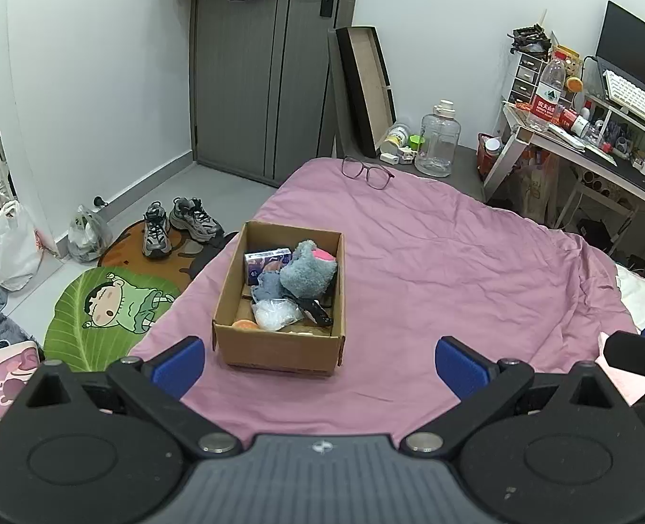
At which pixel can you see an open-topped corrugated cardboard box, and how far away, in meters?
(277,346), 0.405 meters

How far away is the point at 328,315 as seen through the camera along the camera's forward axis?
49.6 centimetres

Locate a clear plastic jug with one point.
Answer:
[438, 138]

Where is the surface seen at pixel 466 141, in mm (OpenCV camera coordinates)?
(556, -463, 1232)

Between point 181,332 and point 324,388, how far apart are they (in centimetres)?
21.6

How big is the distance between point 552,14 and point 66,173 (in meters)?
1.856

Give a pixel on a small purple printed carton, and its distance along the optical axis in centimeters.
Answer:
(268, 262), 53.6 centimeters

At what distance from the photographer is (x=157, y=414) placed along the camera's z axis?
0.065 m

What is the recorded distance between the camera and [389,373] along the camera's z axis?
1.536 feet

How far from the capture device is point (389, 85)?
1.214 m

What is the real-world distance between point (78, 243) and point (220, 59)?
1019mm

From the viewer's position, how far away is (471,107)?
1144mm

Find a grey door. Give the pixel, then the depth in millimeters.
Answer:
[253, 80], 1406 millimeters

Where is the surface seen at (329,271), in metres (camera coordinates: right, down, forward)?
(0.010, 0.014, 0.497)

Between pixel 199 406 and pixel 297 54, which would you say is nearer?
pixel 199 406

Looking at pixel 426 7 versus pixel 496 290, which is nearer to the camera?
pixel 496 290

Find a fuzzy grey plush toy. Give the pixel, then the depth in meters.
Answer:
(306,271), 0.486 meters

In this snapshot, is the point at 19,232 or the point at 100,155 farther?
the point at 100,155

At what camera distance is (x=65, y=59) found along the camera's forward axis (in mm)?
832

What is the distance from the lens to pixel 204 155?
5.776ft

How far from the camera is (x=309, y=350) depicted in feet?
1.343

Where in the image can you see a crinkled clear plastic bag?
[275,313]

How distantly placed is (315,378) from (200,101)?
1589 mm
